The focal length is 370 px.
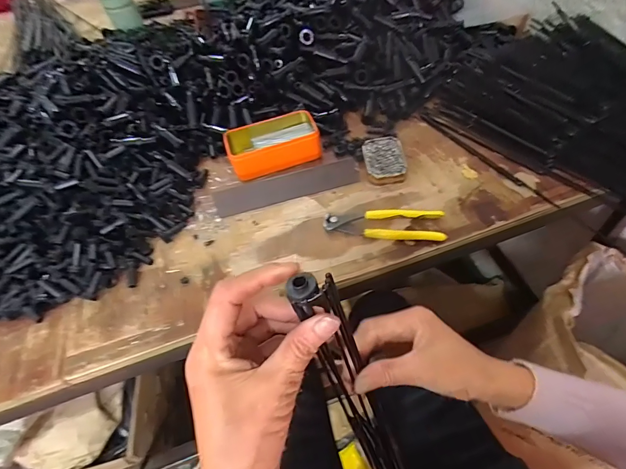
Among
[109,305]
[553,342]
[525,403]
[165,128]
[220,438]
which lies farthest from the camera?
[165,128]

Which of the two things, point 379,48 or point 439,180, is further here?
point 379,48

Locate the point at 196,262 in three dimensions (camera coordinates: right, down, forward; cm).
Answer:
(-15.6, 3.8, 51.8)

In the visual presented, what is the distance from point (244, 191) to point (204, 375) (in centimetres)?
36.9

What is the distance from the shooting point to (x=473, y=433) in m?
0.408

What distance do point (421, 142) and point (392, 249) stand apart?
0.749ft

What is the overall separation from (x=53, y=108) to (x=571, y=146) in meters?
0.791

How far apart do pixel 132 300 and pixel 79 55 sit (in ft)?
1.667

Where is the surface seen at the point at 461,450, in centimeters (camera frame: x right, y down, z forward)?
(17.2, 25.0, 40.7)

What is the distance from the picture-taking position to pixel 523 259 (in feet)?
3.468

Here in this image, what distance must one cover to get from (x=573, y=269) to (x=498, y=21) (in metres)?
0.544

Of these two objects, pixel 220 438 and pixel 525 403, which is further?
pixel 525 403

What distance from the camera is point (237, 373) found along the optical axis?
0.726 feet

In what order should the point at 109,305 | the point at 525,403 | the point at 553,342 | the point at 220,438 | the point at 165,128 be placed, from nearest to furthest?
the point at 220,438 < the point at 525,403 < the point at 109,305 < the point at 553,342 < the point at 165,128

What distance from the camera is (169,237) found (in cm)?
54.2

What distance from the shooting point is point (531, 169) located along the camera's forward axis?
514 millimetres

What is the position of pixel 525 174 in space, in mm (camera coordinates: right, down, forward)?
(318, -90, 517)

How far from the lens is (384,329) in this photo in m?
0.302

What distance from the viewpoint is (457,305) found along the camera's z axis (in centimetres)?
112.3

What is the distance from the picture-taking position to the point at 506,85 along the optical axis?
1.900 feet

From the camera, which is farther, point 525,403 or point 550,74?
point 550,74

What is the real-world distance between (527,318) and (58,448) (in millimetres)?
1016

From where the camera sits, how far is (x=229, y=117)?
650mm
